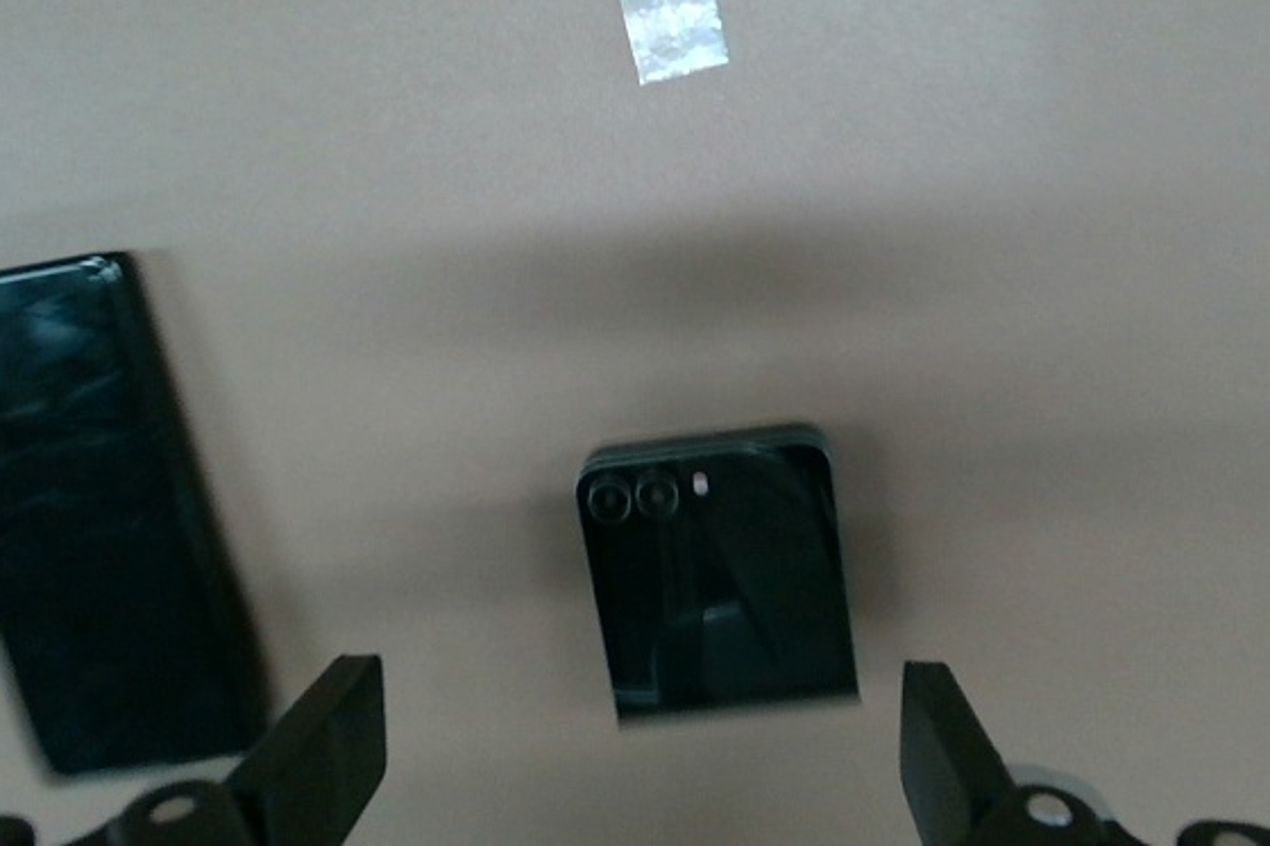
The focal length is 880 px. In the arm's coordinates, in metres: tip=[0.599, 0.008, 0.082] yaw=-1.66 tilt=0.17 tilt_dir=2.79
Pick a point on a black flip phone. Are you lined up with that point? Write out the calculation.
Black flip phone: pixel (720, 574)
Where the gripper would land: (674, 511)
Error right in the picture: about 0.012 m
Error up in the picture: about -0.018 m
Picture right, in the arm's axes = (cos(yaw), sin(yaw)) = (cos(-1.66), sin(-1.66)) = (-0.089, -0.996)
Picture up, in the arm's axes = (-sin(yaw), cos(yaw)) = (0.996, -0.089)
Move = error right * picture right + error up * picture up = 0.012 * (-0.089, -0.996) + (-0.018) * (0.996, -0.089) = (-0.019, -0.010) m
Goal = tip + move = (0.599, 0.008) + (-0.019, -0.010) = (0.580, -0.002) m
Length of the move = sqrt((-0.019)^2 + (-0.010)^2) = 0.021 m
Lined up (within 0.02 m)? 0.021 >= 0.02, so no
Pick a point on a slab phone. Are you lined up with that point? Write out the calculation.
Slab phone: pixel (100, 502)
Where the gripper would land: (674, 511)
Error right in the picture: about -0.167 m
Error up in the picture: about -0.002 m
Picture right, in the arm's axes = (cos(yaw), sin(yaw)) = (cos(-1.66), sin(-1.66)) = (-0.089, -0.996)
Picture up, in the arm's axes = (-sin(yaw), cos(yaw)) = (0.996, -0.089)
Move = error right * picture right + error up * picture up = -0.167 * (-0.089, -0.996) + (-0.002) * (0.996, -0.089) = (0.013, 0.167) m
Goal = tip + move = (0.599, 0.008) + (0.013, 0.167) = (0.612, 0.175) m
Length of the move = sqrt(0.013^2 + 0.167^2) = 0.168 m
Lined up (within 0.02 m)? 0.168 >= 0.02, so no
